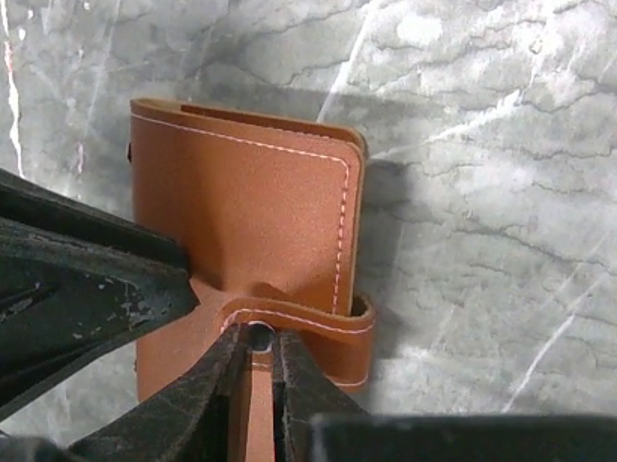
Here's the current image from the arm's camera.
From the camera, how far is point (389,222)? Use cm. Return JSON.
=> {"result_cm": 15.0}
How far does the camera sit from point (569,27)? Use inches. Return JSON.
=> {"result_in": 4.7}
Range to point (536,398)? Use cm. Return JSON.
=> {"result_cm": 14.1}
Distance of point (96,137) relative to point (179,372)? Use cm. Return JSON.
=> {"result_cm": 8.3}
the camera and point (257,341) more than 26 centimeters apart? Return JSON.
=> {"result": false}
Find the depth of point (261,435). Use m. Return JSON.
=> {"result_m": 0.161}
